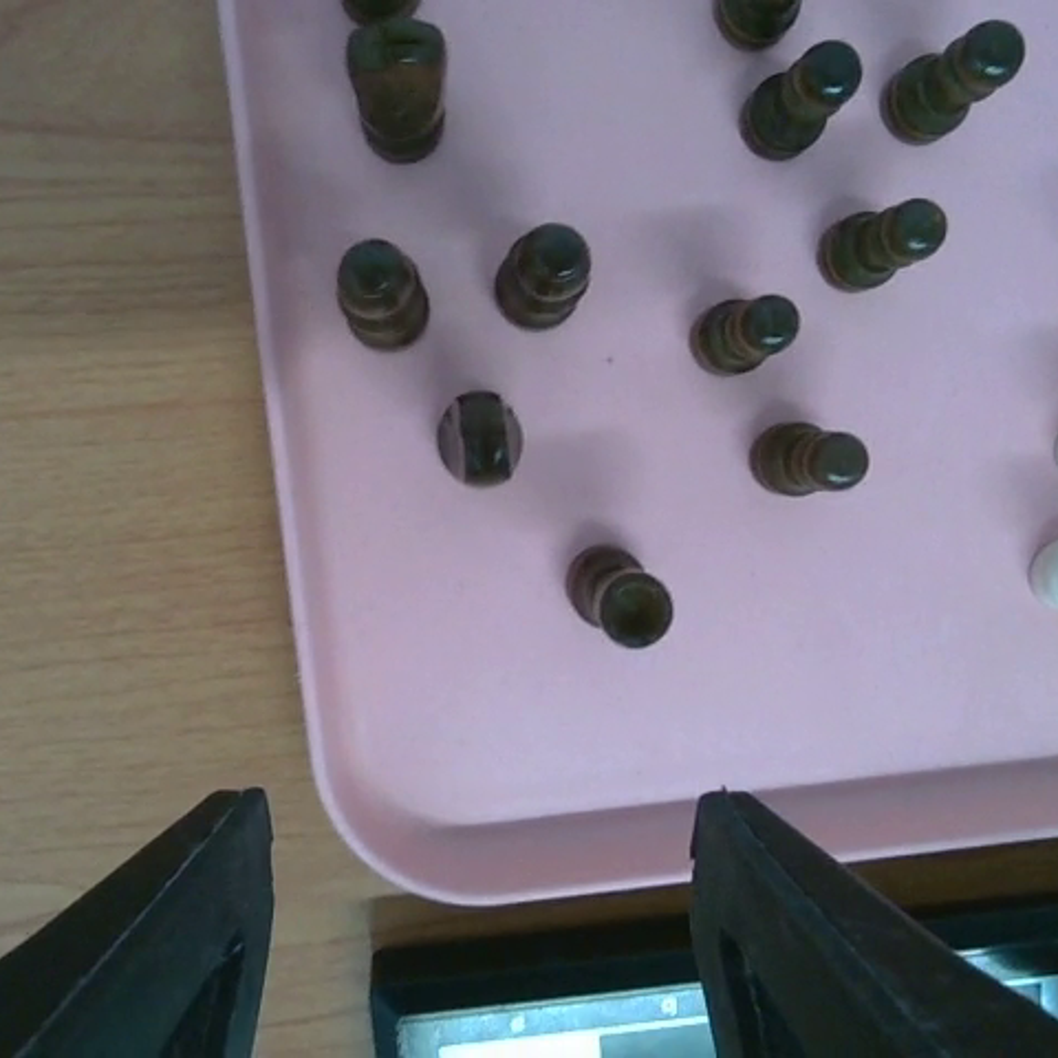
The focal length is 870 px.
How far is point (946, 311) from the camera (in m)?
0.179
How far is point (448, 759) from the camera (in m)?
0.184
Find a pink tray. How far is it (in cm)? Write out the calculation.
Position in the image: (862, 666)
Endpoints: (274, 451), (1050, 451)
Apparent span = 1050 − 274 = 776 px
Real span ≈ 16.3 cm
Depth = focal length × real span ÷ apparent span = 870 × 16.3 ÷ 776 = 18.3 cm
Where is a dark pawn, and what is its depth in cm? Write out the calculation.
Position in the image: (787, 111)
Endpoints: (751, 149), (852, 48)
Apparent span = √((852 − 751)² + (149 − 48)²) = 143 px
Real span ≈ 2.6 cm
Depth = focal length × real span ÷ apparent span = 870 × 2.6 ÷ 143 = 15.8 cm
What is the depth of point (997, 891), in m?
0.195
